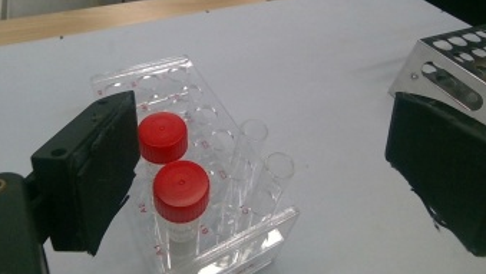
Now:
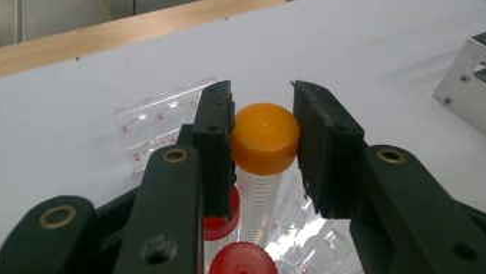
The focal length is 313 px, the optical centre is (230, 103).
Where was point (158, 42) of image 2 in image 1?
[140, 28]
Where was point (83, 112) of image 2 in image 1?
[63, 85]
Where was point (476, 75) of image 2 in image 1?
[423, 73]
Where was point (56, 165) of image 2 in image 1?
[34, 130]
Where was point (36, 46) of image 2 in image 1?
[21, 24]
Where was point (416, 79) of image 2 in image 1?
[375, 77]
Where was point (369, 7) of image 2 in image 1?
[341, 12]
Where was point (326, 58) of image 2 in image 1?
[296, 53]
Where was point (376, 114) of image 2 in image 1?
[335, 104]
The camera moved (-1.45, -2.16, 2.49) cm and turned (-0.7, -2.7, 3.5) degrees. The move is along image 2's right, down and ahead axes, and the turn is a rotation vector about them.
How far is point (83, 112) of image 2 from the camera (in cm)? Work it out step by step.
Match in image 1: (63, 85)
Lens distortion: small
Corrected for the turn = (63, 85) rotated by (0.7, 2.7, -3.5) degrees = (81, 91)
Parallax in y = 91 − 112 = -21 px
Pixels from centre = 91 − 103 = -12 px
Depth = (focal length × move down − pixels from centre × move ahead) ÷ parallax = (313 × (-2.16) − (-12) × 2.49) ÷ (-21) = (-676.08 − (-29.88)) ÷ (-21) = -646.2 ÷ (-21) = 30.8 cm
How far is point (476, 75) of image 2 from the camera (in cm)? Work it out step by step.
Match in image 1: (423, 73)
Lens distortion: small
Corrected for the turn = (423, 73) rotated by (0.7, 2.7, -3.5) degrees = (442, 56)
Parallax in x = 442 − 476 = -34 px
Pixels from centre = 442 − 230 = 212 px
Depth = (focal length × move right − pixels from centre × move ahead) ÷ parallax = (313 × (-1.45) − 212 × 2.49) ÷ (-34) = (-453.85 − 527.88) ÷ (-34) = -981.73 ÷ (-34) = 28.9 cm
